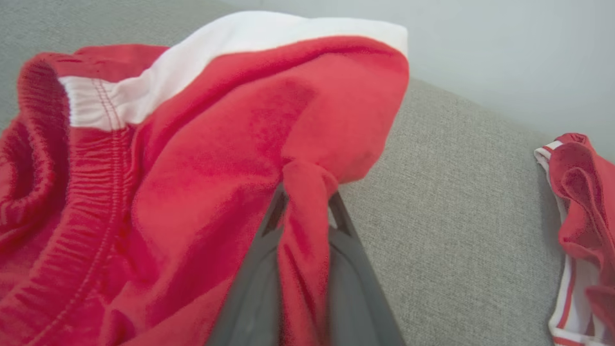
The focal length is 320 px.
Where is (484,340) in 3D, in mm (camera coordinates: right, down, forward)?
(90, 86, 155)

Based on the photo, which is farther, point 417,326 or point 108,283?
point 417,326

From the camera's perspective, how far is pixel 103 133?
0.427 ft

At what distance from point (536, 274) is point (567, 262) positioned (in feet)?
0.082

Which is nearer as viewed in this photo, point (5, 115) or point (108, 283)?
point (108, 283)

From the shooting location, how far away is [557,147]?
9.02 inches

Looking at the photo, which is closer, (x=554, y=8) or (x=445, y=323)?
(x=445, y=323)

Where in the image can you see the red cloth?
(302, 208)

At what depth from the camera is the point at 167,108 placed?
0.136 meters

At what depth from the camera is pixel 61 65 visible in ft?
0.424

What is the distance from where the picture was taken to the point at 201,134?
0.122 metres

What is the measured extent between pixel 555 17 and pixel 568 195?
0.797 feet

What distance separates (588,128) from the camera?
1.306ft

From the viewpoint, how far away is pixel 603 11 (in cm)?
31.0

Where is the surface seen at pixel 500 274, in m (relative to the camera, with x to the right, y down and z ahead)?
(0.112, 0.059, 0.177)

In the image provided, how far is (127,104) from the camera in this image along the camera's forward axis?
0.136 meters

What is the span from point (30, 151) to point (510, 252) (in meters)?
0.252

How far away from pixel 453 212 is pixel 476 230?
1.8cm
